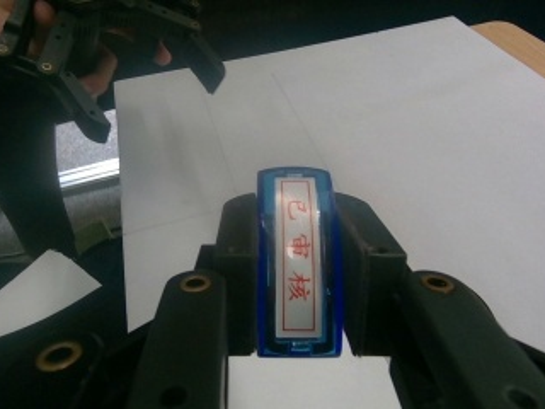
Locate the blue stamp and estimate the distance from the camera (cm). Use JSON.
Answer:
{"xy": [300, 259], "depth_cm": 8.8}

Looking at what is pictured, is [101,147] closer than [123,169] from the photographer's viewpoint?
No

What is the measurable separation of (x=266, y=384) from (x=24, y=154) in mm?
334

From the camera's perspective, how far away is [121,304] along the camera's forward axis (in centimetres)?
29.6

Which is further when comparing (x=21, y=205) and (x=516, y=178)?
(x=21, y=205)

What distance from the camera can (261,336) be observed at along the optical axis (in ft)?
0.280

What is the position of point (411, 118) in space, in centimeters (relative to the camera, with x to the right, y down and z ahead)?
(15.1, -9.4, 40.7)

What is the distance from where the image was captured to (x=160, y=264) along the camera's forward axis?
30.2 cm

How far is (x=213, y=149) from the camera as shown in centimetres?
38.9

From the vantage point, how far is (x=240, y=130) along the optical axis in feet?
1.330

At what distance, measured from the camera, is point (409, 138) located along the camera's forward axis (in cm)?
38.7

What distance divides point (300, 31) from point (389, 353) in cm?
92.5

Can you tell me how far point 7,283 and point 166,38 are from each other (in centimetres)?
24.6

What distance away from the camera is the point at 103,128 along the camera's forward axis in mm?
222

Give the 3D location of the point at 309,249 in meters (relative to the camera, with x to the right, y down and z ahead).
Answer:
(0.009, 0.011, 0.089)

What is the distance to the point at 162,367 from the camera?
5.1 centimetres

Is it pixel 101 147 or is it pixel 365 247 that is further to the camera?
pixel 101 147
